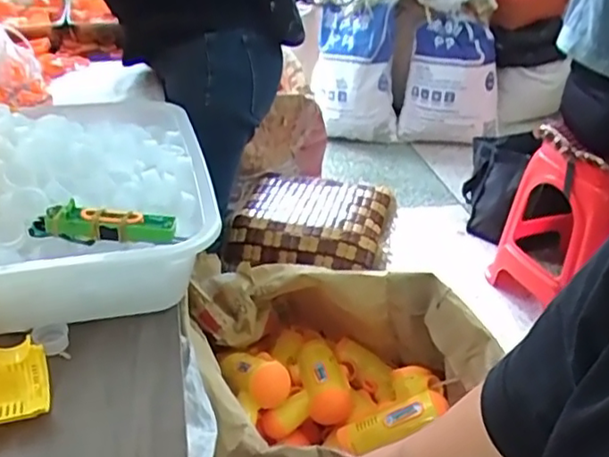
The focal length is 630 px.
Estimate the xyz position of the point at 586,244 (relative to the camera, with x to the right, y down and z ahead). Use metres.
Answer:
(0.663, 0.037, 1.484)

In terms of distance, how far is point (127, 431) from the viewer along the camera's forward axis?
47.2 centimetres

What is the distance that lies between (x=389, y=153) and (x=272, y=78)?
54.57 inches

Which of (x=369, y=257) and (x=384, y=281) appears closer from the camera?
(x=384, y=281)

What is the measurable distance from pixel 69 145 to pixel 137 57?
1.810ft

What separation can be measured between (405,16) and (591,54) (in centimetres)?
121.9

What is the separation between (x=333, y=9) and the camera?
241.5cm

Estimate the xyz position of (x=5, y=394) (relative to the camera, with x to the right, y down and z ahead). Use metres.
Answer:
(-0.234, 0.130, 0.494)

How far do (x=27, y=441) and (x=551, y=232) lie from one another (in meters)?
1.690

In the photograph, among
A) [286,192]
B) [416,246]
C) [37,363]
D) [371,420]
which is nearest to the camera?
[37,363]

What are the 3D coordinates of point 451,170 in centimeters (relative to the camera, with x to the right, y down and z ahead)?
(54.9, -21.9, 236.1)

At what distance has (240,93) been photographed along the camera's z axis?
3.515ft

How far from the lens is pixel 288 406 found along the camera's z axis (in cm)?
81.7

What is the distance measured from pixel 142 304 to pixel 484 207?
62.10 inches

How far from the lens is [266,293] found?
884 millimetres

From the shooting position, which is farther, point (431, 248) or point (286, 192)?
point (431, 248)

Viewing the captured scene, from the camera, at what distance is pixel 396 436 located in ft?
2.447

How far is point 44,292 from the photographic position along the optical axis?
20.70 inches

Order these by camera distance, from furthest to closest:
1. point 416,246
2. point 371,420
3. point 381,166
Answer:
point 381,166 > point 416,246 > point 371,420

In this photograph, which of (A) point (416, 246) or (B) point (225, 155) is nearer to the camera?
(B) point (225, 155)

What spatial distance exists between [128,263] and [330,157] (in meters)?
1.810

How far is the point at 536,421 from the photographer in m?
0.292

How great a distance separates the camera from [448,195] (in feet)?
7.394
